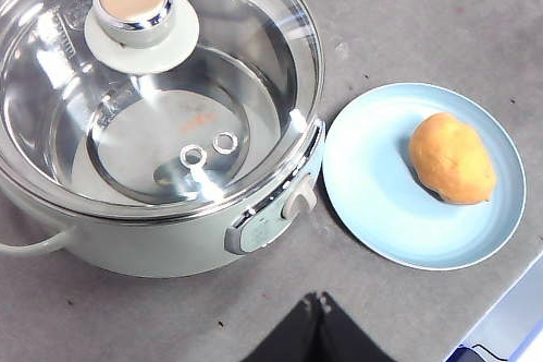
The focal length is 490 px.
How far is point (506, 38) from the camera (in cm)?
58.1
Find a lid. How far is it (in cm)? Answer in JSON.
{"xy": [186, 91], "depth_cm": 45.0}
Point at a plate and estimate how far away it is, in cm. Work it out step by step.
Pixel: (414, 229)
Opposite edges: (324, 176), (523, 176)
Apparent size = 523 − 324 = 199 px
Actual size ≈ 19.6 cm
Distance from the camera = focal length × actual size / apparent size = 490 × 19.6 / 199 = 48.3 cm
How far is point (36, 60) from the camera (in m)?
0.362
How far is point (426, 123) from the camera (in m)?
0.467
